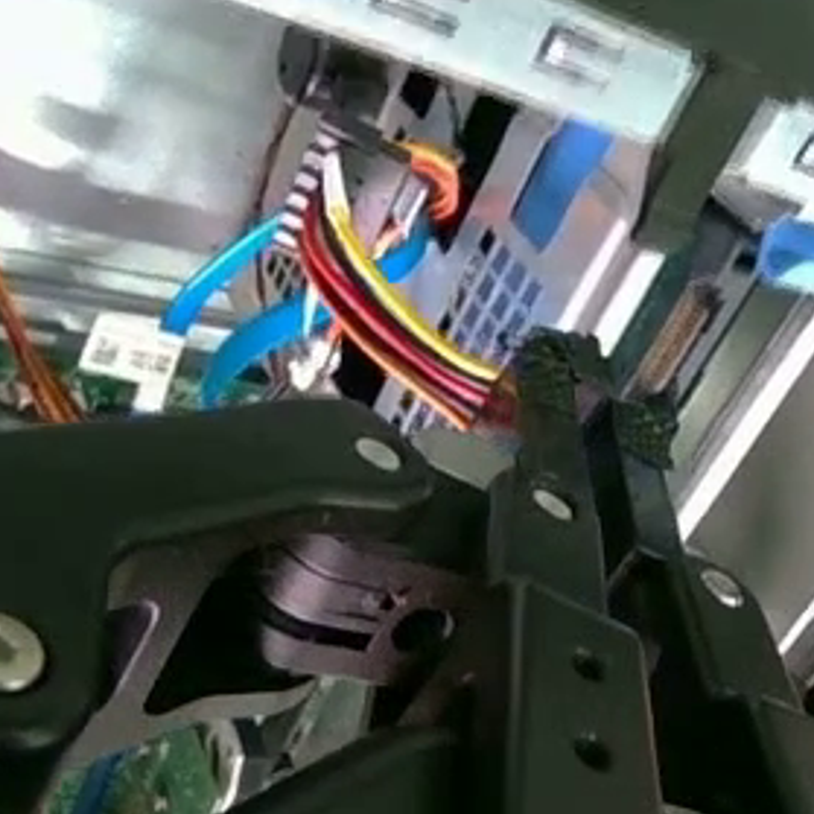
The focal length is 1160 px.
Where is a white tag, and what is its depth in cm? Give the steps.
Location: (126, 348)
Endpoints: (85, 343), (173, 374)
Size in pixels = sqrt((173 - 85)^2 + (374 - 343)^2) = 93 px
Real size: about 2.2 cm
Depth = focal length * real size / size in pixels = 1160 * 2.2 / 93 = 27.4 cm
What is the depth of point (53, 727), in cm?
6.8
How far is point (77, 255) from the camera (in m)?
0.303
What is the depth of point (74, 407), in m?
0.267
